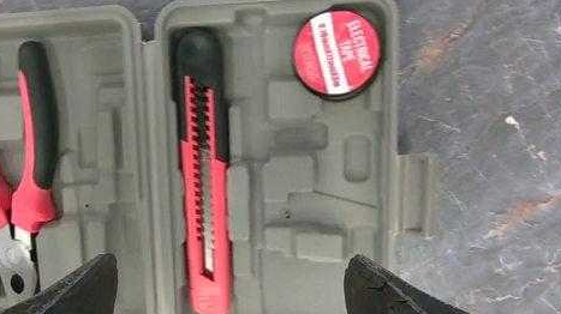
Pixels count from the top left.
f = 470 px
> How much further along its pointing direction must the tool tip go to reach the level of the case (m)? Format: JSON
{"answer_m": 0.090}
> What's the remaining forward stroke to the red utility knife near (198, 66) (m)? Format: JSON
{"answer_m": 0.132}
> Relative to where the hand is now, is the pliers near (15, 216) left or right? Format: JSON
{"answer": "left"}
> Measured only along the gripper's pointing direction, how far away from the fingertips is the pliers near (15, 216) (m)? Format: JSON
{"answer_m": 0.087}
> The case, left or right of the fingertips, and how much (m)? Format: JSON Use signs: + is right.
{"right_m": 0.050}
> Check whether the end effector's approach axis comes within 0.05 meters of the red utility knife near (198, 66). Format: JSON
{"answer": true}
